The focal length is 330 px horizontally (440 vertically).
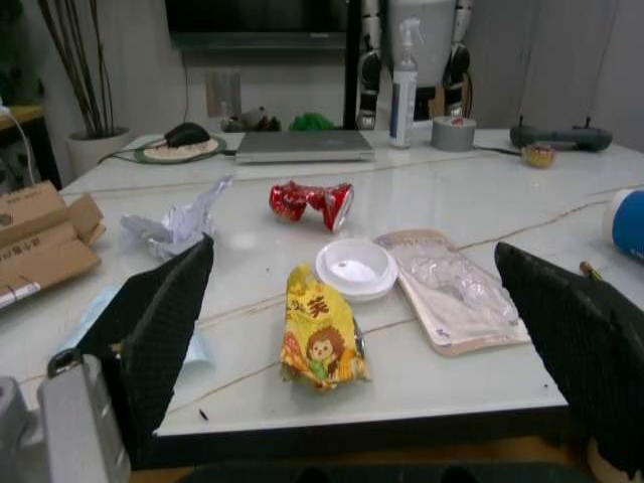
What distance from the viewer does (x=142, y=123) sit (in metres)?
2.441

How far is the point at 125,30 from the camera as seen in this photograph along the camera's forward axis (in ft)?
7.401

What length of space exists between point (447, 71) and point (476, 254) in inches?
31.13

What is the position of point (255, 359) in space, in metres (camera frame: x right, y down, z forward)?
(-0.059, 0.082, 0.294)

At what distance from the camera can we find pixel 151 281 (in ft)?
0.291

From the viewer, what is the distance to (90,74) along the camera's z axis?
2.171m

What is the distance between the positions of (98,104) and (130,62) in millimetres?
315

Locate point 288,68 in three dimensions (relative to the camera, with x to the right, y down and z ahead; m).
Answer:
(-0.238, -0.957, 2.430)

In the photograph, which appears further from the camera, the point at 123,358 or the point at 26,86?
the point at 26,86

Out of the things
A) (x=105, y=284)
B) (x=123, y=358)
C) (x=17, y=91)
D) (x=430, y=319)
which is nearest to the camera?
(x=123, y=358)

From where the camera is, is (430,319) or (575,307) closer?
(575,307)

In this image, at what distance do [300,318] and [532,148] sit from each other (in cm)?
68.5

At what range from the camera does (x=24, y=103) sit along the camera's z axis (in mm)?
2255

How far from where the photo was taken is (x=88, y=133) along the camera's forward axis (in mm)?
2223

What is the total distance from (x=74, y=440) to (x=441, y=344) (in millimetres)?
302

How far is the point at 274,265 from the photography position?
41.2cm

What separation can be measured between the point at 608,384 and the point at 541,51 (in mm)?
1823

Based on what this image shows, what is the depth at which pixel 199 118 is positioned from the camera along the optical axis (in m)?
2.455

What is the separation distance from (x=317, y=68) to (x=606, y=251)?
7.451 feet

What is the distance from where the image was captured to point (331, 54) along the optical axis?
7.979ft

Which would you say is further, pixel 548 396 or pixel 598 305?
pixel 548 396

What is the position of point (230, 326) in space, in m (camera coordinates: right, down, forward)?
(-0.090, 0.066, 0.328)

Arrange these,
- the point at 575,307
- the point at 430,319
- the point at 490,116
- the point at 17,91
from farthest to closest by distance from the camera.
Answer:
the point at 17,91, the point at 490,116, the point at 430,319, the point at 575,307
